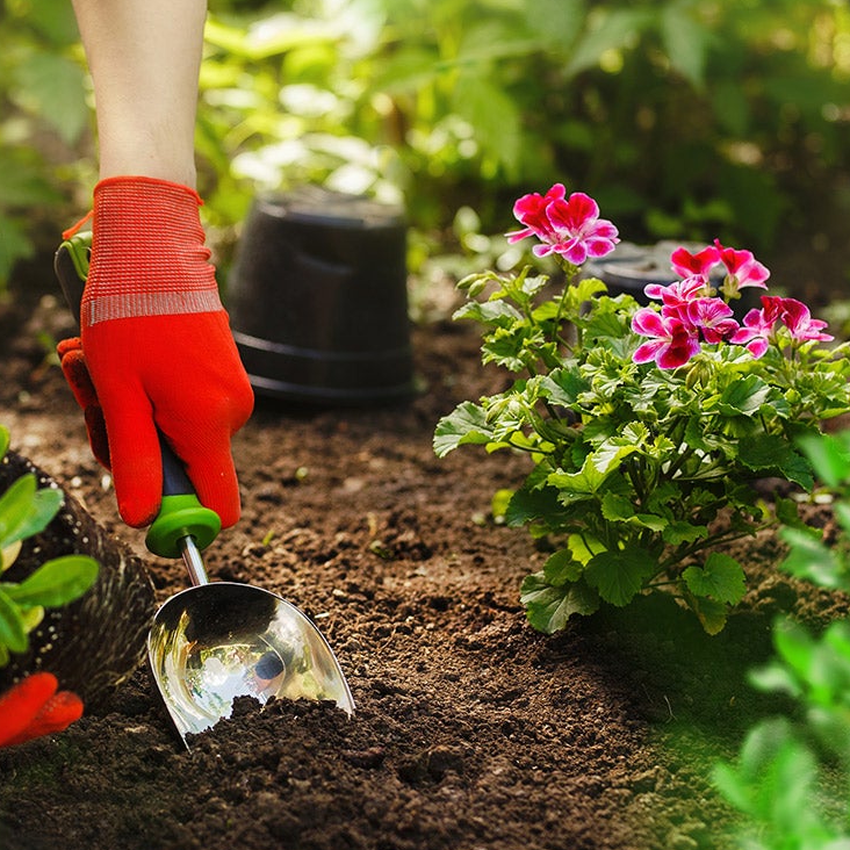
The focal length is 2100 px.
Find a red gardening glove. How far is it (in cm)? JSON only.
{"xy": [157, 348], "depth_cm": 99.3}
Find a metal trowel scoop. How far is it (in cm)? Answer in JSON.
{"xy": [215, 616], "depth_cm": 98.5}
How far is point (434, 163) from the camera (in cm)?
164.0
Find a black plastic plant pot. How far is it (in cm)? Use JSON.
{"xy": [322, 297], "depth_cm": 131.6}
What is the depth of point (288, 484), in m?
1.229
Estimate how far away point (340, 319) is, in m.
1.314
